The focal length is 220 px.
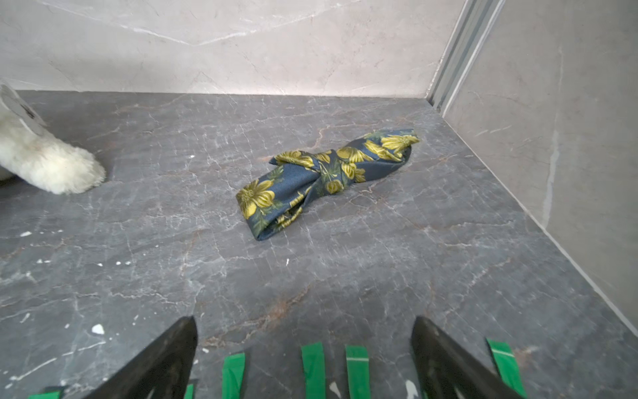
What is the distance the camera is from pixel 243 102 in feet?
1.21

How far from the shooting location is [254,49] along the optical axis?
38.5 cm

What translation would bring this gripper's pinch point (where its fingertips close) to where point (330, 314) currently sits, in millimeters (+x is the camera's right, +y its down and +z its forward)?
(17, 29, 71)

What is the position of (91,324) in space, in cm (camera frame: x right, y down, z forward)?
(-14.8, 7.9, 15.3)

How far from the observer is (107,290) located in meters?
0.17

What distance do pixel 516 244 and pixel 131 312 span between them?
0.34 metres

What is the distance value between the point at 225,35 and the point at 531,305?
1.629 feet

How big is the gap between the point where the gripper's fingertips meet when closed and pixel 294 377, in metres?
0.07

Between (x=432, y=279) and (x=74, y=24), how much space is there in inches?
22.81

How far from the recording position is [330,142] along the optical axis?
308mm

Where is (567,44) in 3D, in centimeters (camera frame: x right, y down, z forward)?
(31.9, -17.8, 27.4)

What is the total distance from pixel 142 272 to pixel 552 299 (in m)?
0.33

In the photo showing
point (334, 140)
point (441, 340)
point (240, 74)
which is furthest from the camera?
point (240, 74)

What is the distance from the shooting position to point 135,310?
0.526ft

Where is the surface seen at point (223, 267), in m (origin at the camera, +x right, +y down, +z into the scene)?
(-0.069, 0.052, 0.184)

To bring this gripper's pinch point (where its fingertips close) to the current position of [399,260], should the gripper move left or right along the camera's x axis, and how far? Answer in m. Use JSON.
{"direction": "right", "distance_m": 0.081}

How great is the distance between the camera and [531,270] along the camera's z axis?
0.653 feet

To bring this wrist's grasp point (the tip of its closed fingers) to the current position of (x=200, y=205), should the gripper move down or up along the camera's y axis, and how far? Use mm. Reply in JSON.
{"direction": "up", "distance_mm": 45}

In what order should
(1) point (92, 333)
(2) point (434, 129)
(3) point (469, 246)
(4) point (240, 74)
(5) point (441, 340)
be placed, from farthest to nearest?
1. (4) point (240, 74)
2. (2) point (434, 129)
3. (3) point (469, 246)
4. (1) point (92, 333)
5. (5) point (441, 340)

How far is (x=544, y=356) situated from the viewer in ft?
0.51

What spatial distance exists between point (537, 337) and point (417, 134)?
25.2 centimetres

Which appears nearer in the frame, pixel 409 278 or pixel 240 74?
pixel 409 278

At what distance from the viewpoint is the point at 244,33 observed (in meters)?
0.37

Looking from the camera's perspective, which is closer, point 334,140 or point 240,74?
point 334,140

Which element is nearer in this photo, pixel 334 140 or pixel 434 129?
pixel 334 140

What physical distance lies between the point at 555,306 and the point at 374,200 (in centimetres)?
16.1

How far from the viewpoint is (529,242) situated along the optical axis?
8.62 inches
